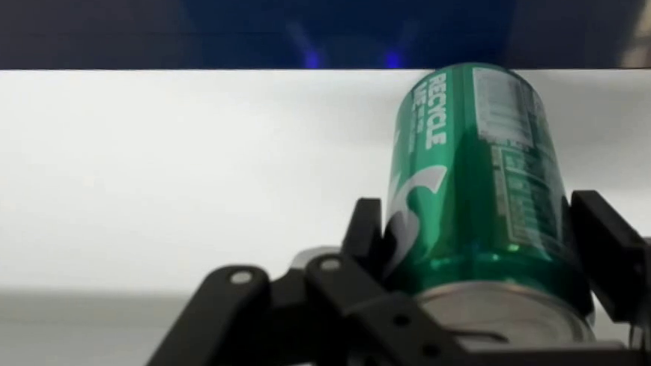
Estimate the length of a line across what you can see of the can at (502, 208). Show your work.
Physical size ≈ 5.3 cm
Endpoints: (390, 236), (565, 193)
Apparent size = √((565 − 390)² + (236 − 193)²) = 180 px
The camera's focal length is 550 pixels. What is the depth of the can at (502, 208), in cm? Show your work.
Distance from the camera = focal length × physical size ÷ apparent size = 550 × 5.3 ÷ 180 = 16.2 cm
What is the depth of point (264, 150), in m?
0.267
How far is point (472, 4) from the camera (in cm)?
24.3
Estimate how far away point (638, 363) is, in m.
0.093
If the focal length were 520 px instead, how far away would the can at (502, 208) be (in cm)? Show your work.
Distance from the camera = focal length × physical size ÷ apparent size = 520 × 5.3 ÷ 180 = 15.3 cm
